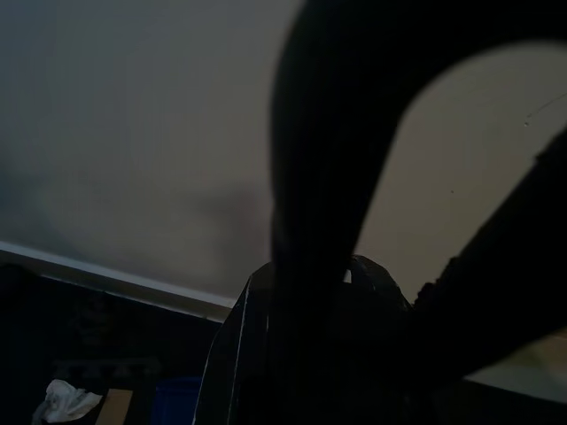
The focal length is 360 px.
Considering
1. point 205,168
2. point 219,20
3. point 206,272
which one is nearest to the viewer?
point 219,20

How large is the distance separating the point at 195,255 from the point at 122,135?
23.2cm

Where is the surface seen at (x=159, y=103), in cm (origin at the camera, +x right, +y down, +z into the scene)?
(-12.5, -10.7, 36.4)

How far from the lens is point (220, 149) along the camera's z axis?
0.393 metres

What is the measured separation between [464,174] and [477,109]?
7.4cm

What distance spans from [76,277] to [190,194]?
0.401m

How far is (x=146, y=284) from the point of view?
677 mm

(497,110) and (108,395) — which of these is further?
(108,395)

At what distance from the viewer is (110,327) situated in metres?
0.663

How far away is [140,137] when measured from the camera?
15.94 inches

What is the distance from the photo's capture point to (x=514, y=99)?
287 mm

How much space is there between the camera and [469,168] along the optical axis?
1.131ft

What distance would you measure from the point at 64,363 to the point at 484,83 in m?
0.748

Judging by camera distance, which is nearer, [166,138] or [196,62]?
[196,62]

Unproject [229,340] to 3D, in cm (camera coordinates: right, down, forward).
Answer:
(-1.1, 2.7, 7.3)

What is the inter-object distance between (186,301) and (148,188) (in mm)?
298

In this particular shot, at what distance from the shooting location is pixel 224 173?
1.372ft

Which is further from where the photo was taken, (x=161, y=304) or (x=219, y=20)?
(x=161, y=304)

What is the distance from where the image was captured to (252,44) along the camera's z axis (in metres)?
0.298

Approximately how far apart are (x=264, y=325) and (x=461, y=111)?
296mm

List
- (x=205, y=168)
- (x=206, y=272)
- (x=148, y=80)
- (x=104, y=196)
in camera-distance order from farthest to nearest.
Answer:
1. (x=206, y=272)
2. (x=104, y=196)
3. (x=205, y=168)
4. (x=148, y=80)

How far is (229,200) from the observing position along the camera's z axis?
1.486ft

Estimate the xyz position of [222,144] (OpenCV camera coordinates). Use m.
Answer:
(-0.064, -0.069, 0.386)
